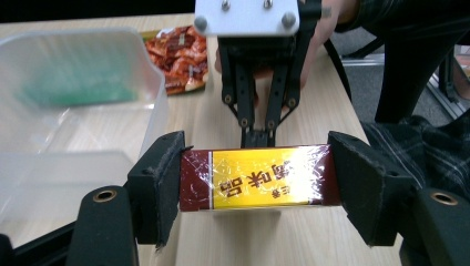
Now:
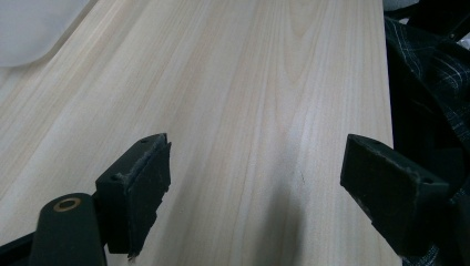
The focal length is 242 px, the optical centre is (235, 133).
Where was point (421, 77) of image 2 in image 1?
[425, 178]
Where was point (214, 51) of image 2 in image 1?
[251, 247]
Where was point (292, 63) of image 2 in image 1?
[318, 233]
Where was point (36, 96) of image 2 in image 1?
out of view
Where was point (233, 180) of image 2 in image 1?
out of view
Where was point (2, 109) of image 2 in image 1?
out of view
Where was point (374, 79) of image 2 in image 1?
hidden
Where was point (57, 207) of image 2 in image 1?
on the gripper
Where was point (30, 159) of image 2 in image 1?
out of view
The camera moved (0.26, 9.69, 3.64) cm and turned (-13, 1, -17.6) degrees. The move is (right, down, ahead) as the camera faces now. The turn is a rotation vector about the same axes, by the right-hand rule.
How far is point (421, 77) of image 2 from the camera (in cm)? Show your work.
Match in image 1: (425, 178)
Lens distortion: small
Without the rotation = (425, 178) rotated by (13, -1, 17.6) degrees = (398, 175)
Disparity in y = 175 - 77 = 98 px
Pixels from centre = 175 - 133 = 42 px
Depth = (focal length · move down - pixels from centre · move ahead) / disparity = (242 · 9.69 - 42 · 3.64) / 98 = (2344.98 - 152.88) / 98 = 2192.1 / 98 = 22.4 cm
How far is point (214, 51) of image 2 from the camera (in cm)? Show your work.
Match in image 1: (251, 247)
Lens distortion: small
Without the rotation = (251, 247) rotated by (13, -1, 17.6) degrees = (221, 185)
Disparity in y = 185 - 51 = 134 px
Pixels from centre = 185 - 133 = 52 px
Depth = (focal length · move down - pixels from centre · move ahead) / disparity = (242 · 9.69 - 52 · 3.64) / 134 = (2344.98 - 189.28) / 134 = 2155.7 / 134 = 16.1 cm
